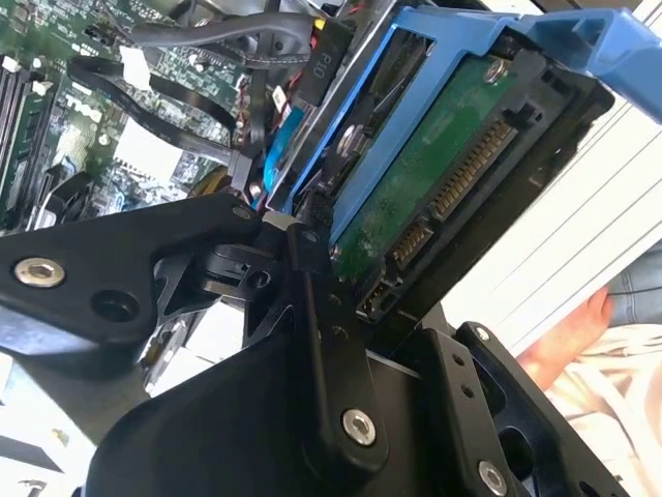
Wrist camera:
The estimated depth of point (32,387) from the camera is 6.0 cm.
The estimated depth of point (133,298) from the camera is 6.9 cm.
The estimated depth of point (513,116) from the camera is 8.4 cm.
The estimated depth of point (500,254) from the camera is 40.8 cm.
The estimated depth of point (391,124) from the camera is 12.8 cm.
The estimated depth of point (70,94) from the camera is 30.0 cm.
The scene depth at point (638,220) is 39.4 cm.
As the crow flies, point (513,116) to point (638,220) is 40.6 cm.
